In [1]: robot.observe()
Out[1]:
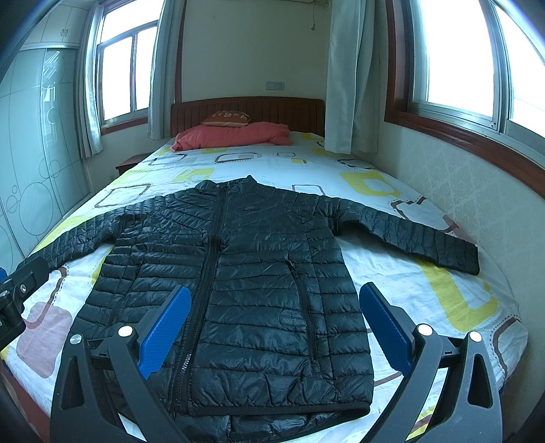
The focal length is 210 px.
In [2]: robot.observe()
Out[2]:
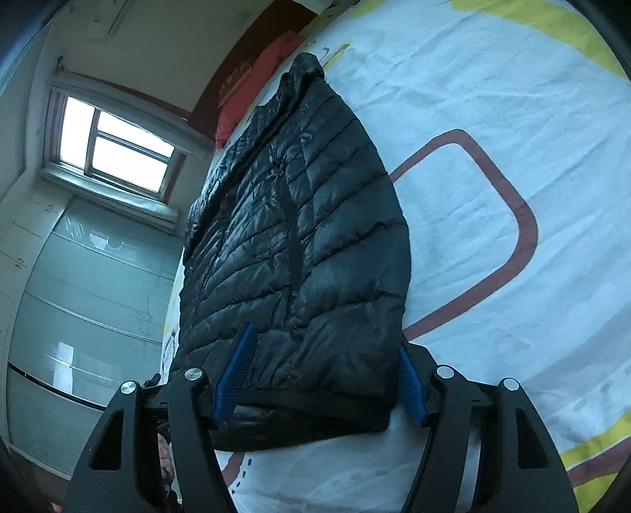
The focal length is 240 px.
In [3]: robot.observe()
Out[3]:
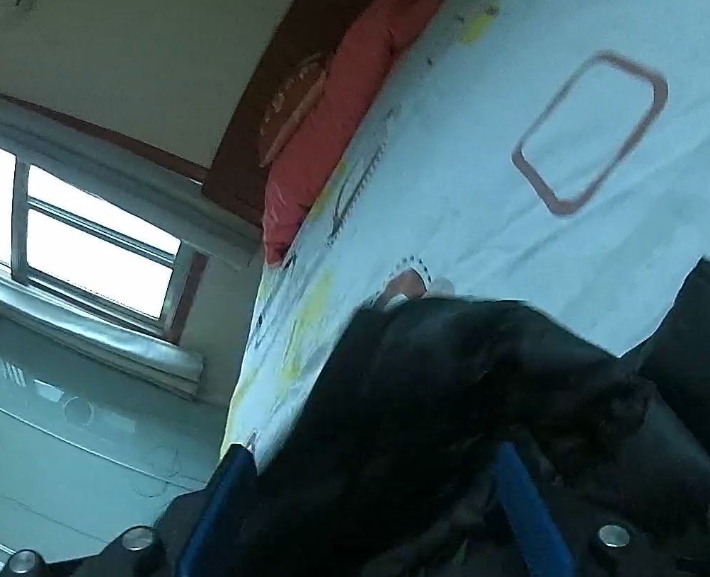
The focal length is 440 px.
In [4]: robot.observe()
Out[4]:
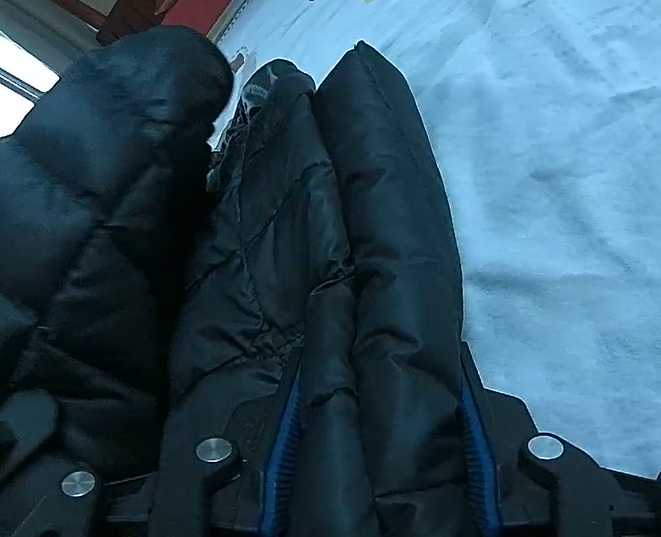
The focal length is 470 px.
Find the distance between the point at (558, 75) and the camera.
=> 12 cm
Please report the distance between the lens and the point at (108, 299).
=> 14 cm
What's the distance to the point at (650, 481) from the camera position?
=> 6 cm
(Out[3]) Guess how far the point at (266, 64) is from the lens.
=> 144 cm
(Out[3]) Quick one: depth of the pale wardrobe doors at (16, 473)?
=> 159 cm
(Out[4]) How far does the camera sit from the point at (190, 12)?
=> 118 cm
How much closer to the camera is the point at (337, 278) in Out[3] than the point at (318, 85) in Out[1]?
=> 107 cm
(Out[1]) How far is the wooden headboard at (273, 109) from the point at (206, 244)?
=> 172 cm
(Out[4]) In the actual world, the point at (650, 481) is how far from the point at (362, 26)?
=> 26 cm
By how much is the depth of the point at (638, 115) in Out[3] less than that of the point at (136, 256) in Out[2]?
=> 185 cm
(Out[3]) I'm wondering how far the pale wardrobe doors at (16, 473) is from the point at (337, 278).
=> 219 cm
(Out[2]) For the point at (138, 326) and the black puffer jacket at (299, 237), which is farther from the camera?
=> the point at (138, 326)
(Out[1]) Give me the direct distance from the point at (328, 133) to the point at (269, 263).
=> 86 cm
